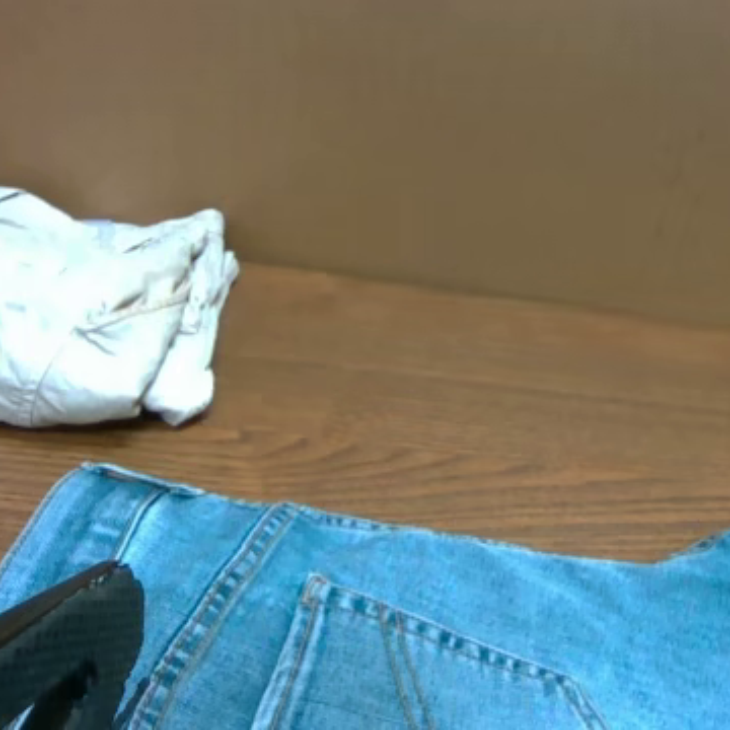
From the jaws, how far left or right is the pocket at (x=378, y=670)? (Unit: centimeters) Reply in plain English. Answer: Should be 3.2 cm to the left.
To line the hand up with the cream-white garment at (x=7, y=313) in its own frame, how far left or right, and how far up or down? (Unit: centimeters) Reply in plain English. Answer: To line the gripper up with the cream-white garment at (x=7, y=313) in its own frame, it should move 25.1 cm to the left and 6.0 cm down.
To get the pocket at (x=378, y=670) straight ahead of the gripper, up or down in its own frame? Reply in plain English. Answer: For pointing at the pocket at (x=378, y=670), the required vertical shift in gripper coordinates is down.
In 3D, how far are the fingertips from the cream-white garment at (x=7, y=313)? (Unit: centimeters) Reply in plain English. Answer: I'd put it at 37.0 cm.
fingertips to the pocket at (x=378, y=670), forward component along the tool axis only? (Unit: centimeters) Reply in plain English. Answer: Estimated 10.6 cm.
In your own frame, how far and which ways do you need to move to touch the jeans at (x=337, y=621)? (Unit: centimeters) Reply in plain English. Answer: 5.1 cm to the left, 14.2 cm down and 12.7 cm forward, gripper frame.
